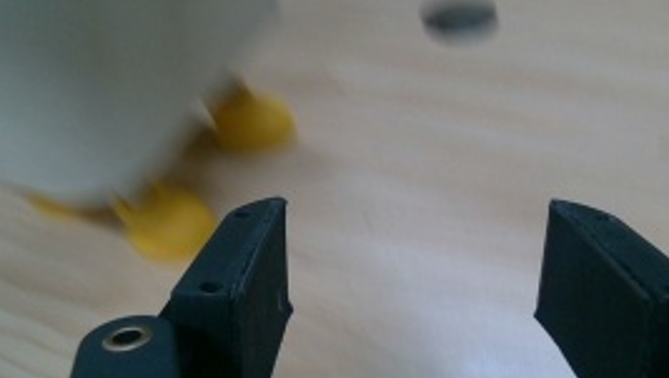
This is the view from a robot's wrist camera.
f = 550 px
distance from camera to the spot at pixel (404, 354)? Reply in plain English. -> The spot at pixel (404, 354) appears at a camera distance of 21.1 centimeters.
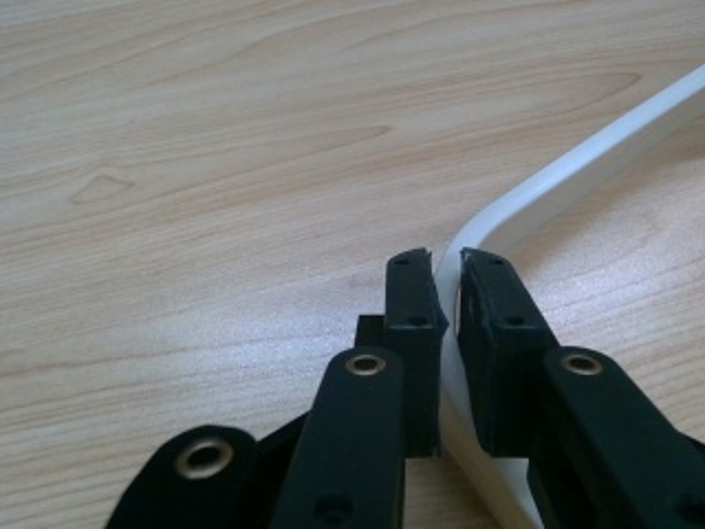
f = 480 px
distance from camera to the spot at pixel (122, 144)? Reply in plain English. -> The spot at pixel (122, 144) appears at a camera distance of 18.3 centimeters.
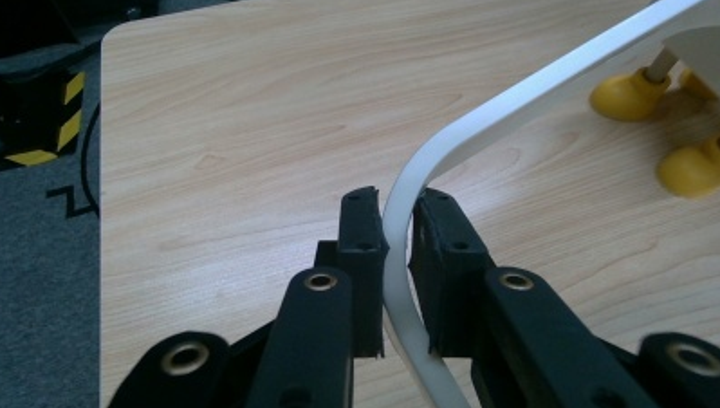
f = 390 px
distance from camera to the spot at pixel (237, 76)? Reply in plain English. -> The spot at pixel (237, 76) appears at a camera distance of 32.1 centimeters.
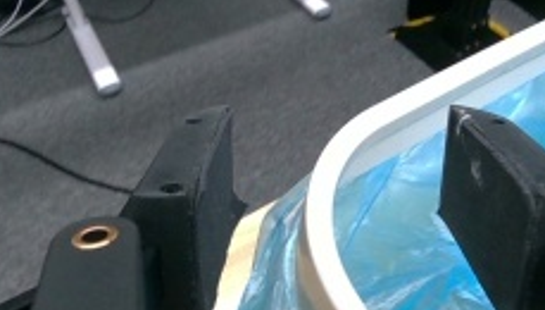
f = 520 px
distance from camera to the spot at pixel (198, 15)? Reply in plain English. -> The spot at pixel (198, 15) appears at a camera distance of 178.7 centimeters.
